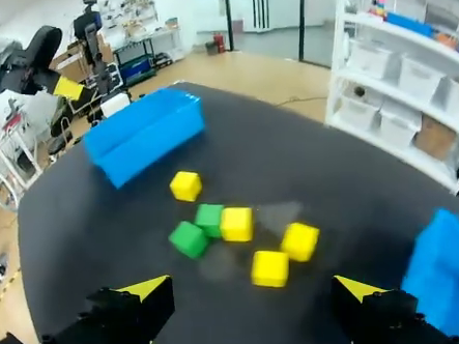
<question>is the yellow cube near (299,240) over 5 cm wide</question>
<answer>no</answer>
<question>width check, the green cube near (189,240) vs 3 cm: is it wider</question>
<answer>yes</answer>
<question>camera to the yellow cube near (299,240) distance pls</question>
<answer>It's roughly 23.4 cm from the lens.</answer>
